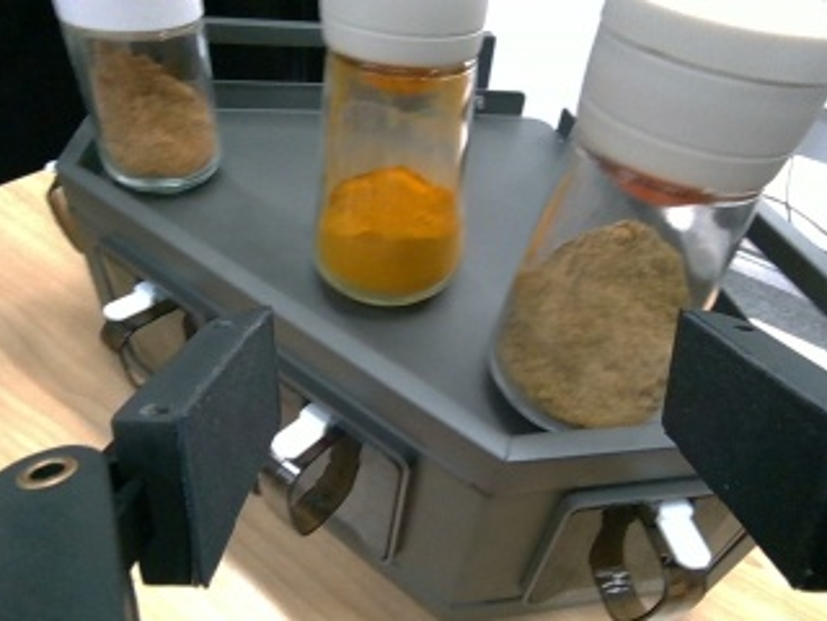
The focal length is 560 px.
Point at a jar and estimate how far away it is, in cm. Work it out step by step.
Location: (135, 42)
Edge pixels: (86, 101), (211, 81)
Size in pixels = sqrt((211 - 86)^2 + (101 - 81)^2) = 127 px
Actual size ≈ 5.4 cm
Depth = focal length * actual size / size in pixels = 560 * 5.4 / 127 = 23.8 cm
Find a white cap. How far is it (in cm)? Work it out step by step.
Location: (401, 32)
Edge pixels: (324, 33), (481, 33)
Size in pixels = 481 - 324 = 157 px
Actual size ≈ 4.9 cm
Depth = focal length * actual size / size in pixels = 560 * 4.9 / 157 = 17.5 cm
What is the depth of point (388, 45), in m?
0.167
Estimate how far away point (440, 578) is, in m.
0.215
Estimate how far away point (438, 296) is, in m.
0.244
